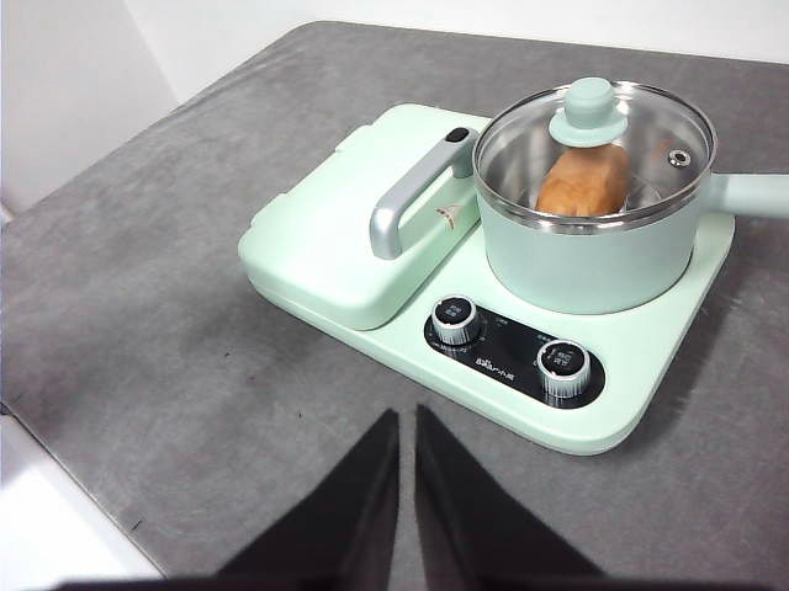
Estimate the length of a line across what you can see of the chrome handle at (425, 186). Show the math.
True size ~ 13.0 cm
Opposite edges: (371, 247), (476, 131)
Size in pixels = sqrt((476 - 371)**2 + (247 - 131)**2) = 156 px
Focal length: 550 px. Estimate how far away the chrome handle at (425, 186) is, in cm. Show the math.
Depth = focal length * true size / size in pixels = 550 * 13.0 / 156 = 45.8 cm
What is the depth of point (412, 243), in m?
0.436
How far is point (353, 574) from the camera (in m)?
0.071
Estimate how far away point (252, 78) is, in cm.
92.4
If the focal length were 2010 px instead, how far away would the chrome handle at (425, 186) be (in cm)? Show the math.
Depth = focal length * true size / size in pixels = 2010 * 13.0 / 156 = 167.5 cm
